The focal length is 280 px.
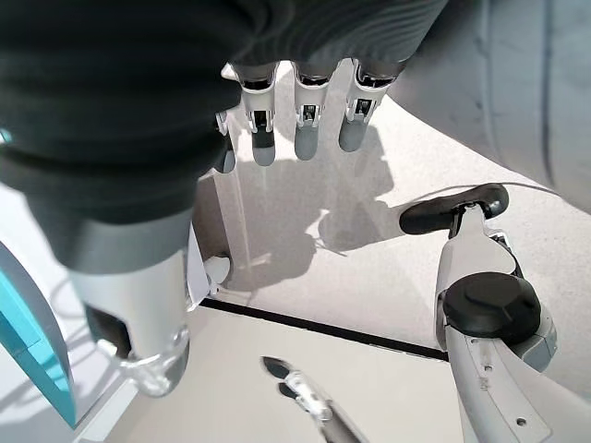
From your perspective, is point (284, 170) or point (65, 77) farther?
point (284, 170)

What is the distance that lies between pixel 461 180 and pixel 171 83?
67.9 centimetres

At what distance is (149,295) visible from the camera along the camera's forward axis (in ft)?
0.210

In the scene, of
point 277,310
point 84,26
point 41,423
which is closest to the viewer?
point 84,26

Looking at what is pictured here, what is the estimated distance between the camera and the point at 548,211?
1.889 ft

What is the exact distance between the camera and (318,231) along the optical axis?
0.778 m

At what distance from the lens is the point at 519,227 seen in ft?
1.996

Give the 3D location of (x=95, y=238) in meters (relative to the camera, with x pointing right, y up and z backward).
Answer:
(-0.037, -0.003, -0.053)

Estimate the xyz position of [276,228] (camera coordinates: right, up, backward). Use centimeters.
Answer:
(-4.8, -1.3, -81.5)

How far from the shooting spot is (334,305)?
88.4 cm

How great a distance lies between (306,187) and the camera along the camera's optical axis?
0.729 meters

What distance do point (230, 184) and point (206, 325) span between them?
19.16 inches

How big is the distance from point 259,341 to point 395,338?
0.416 m

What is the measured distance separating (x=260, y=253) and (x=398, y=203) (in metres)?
0.425

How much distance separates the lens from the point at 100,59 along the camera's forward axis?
0.039m

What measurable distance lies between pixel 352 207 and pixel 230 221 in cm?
36.6

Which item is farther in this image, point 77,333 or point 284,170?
point 284,170

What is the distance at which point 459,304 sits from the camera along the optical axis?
31.9 cm

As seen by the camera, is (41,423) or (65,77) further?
(41,423)

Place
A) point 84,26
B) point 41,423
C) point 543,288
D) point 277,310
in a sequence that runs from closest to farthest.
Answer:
point 84,26 → point 41,423 → point 543,288 → point 277,310

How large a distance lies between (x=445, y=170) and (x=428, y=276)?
286 millimetres

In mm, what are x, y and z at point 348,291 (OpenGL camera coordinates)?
(164, -199, -843)

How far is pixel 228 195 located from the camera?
31.91 inches
